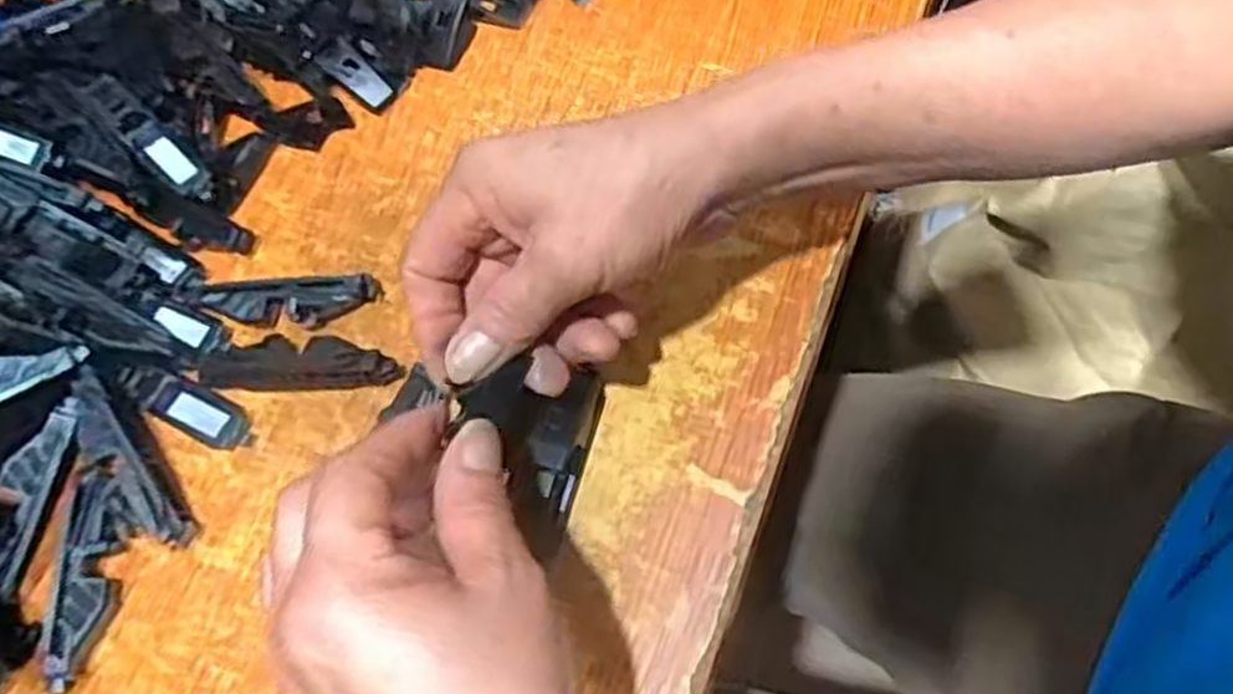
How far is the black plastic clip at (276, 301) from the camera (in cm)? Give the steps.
Edges: (193, 302), (381, 294)
Real size ≈ 8.0 cm
Size in the image = √((381 - 193)² + (302 - 294)²) = 188 px
Focal length ≈ 920 px
Distance = focal length × real size / size in the image = 920 × 8.0 / 188 = 39.1 cm
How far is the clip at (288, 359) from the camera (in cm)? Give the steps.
Edges: (198, 366), (400, 366)
Real size ≈ 8.5 cm
Size in the image = 400 - 198 = 202 px
Distance = focal length × real size / size in the image = 920 × 8.5 / 202 = 38.7 cm
